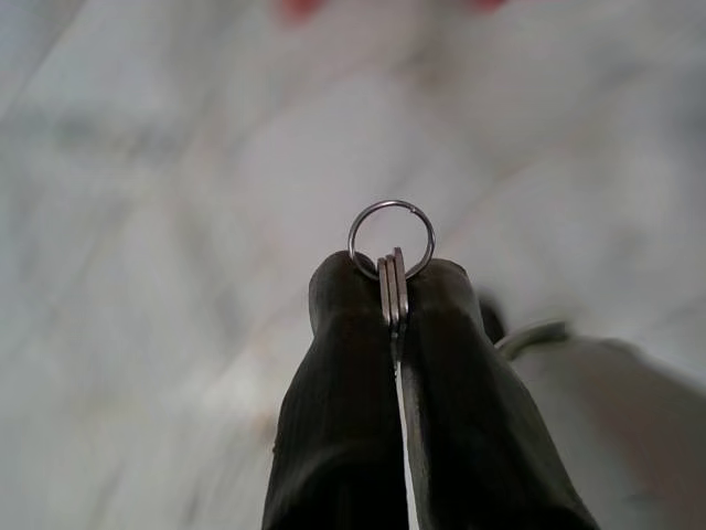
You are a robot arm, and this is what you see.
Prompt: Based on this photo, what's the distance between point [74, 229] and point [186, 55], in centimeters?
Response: 37.6 cm

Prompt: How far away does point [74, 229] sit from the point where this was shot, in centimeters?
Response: 81.7 cm

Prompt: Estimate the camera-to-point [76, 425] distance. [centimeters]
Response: 82.2 cm

